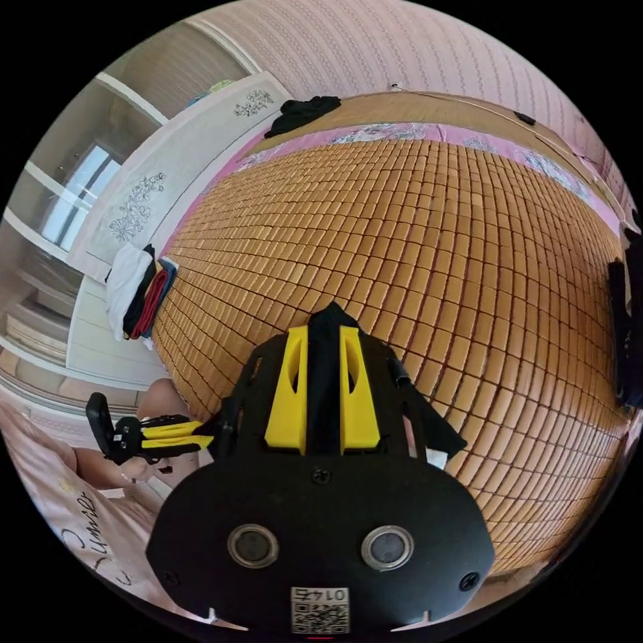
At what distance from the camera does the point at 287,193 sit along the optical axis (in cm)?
38.1

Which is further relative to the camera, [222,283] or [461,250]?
[222,283]

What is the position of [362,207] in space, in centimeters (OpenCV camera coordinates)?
(7.1, -21.1, 28.4)

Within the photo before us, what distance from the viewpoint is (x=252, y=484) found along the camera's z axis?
0.04 meters

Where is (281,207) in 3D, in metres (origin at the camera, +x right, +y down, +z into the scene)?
(-0.091, -0.274, 0.368)

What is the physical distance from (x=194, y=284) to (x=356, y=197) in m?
0.44

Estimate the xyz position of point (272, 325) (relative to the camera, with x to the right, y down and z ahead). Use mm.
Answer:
(-74, -4, 276)

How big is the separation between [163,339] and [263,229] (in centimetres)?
41.8

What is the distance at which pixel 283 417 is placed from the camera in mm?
65

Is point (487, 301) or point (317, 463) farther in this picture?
point (487, 301)

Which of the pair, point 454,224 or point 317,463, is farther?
point 454,224

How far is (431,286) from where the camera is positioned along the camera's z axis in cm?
20.6

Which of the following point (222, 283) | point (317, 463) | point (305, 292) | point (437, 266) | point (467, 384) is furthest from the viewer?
point (222, 283)

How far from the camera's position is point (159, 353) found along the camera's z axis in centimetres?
42.0

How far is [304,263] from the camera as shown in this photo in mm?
291

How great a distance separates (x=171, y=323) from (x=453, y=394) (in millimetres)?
624

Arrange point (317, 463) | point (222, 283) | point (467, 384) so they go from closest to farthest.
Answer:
point (317, 463)
point (467, 384)
point (222, 283)

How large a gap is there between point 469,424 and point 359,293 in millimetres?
203

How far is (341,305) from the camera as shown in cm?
24.4

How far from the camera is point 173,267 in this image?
1.615ft

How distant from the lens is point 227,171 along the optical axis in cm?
71.9

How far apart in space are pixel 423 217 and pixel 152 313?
77.0cm
